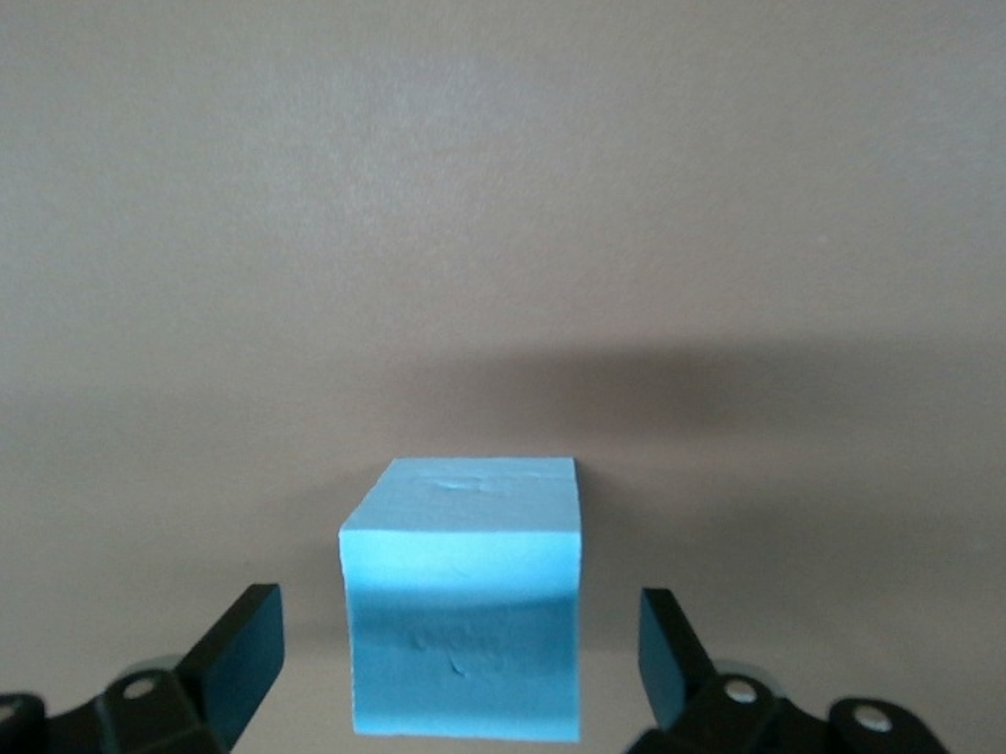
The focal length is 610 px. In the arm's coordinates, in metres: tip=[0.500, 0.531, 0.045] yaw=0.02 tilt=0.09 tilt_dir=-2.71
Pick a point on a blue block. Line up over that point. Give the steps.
Blue block: at (467, 630)
Spot straight below the gripper: (466, 600)
Gap right in the picture: about 0.002 m
Gap up in the picture: about -0.001 m
Picture right, in the arm's axes = (cos(yaw), sin(yaw)) = (cos(0.02), sin(0.02)) = (1.000, 0.020)
Picture up, in the arm's axes = (-sin(yaw), cos(yaw)) = (-0.020, 1.000)
Move = gap right * picture right + gap up * picture up = 0.002 * (1.000, 0.020) + (-0.001) * (-0.020, 1.000) = (0.002, -0.001) m
Goal = tip + move = (0.500, 0.531) + (0.002, -0.001) = (0.502, 0.530) m
Distance to move = sqrt(0.002^2 + (-0.001)^2) = 0.002 m
Lined up to begin with (within 0.02 m)? 0.002 < 0.02, so yes
